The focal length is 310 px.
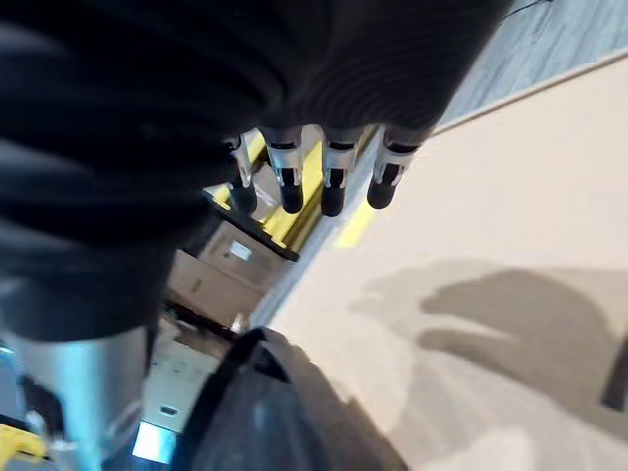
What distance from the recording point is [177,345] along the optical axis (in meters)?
1.201

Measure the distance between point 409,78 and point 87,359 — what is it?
10.0 cm

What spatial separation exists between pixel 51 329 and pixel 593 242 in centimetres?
19.1

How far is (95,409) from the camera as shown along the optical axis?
0.087 metres

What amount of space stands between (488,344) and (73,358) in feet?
0.518

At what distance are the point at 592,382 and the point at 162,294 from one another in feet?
0.471

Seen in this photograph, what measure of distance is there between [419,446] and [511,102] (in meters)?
0.249

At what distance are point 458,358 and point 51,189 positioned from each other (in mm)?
166

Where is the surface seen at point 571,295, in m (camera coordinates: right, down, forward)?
(0.111, 0.019, 0.126)

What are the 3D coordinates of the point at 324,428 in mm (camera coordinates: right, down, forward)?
(12, 84, 147)

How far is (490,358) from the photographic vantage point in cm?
13.8

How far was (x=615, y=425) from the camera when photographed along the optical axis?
95 mm

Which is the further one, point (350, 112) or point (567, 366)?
point (567, 366)

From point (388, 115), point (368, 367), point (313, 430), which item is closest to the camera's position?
point (388, 115)

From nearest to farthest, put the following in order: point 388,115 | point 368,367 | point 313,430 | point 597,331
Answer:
point 388,115 → point 597,331 → point 313,430 → point 368,367

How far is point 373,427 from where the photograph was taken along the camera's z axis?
168mm

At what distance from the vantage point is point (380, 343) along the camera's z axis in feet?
0.657

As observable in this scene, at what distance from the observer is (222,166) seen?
0.235 feet

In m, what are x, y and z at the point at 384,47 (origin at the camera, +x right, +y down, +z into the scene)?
(0.016, -0.039, 0.060)

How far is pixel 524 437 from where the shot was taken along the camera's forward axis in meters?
0.112

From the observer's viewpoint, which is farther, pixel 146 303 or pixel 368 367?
pixel 368 367

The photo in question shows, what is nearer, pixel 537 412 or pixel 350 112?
pixel 350 112

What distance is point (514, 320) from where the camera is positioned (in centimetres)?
14.0
